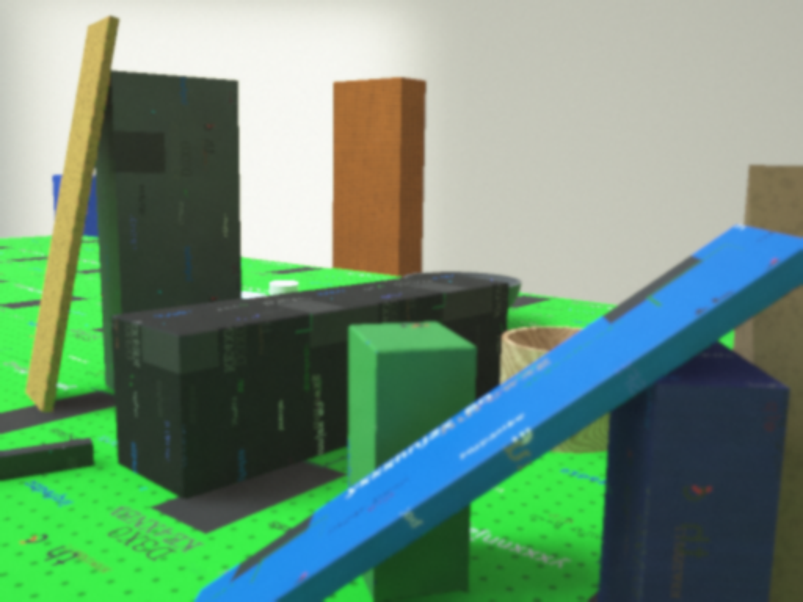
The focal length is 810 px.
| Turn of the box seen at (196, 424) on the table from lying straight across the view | 47 deg |
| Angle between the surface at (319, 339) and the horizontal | 90 deg |
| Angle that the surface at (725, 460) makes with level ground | 90 deg |
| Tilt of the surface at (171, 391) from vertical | 0 deg |
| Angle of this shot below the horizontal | 10 deg |
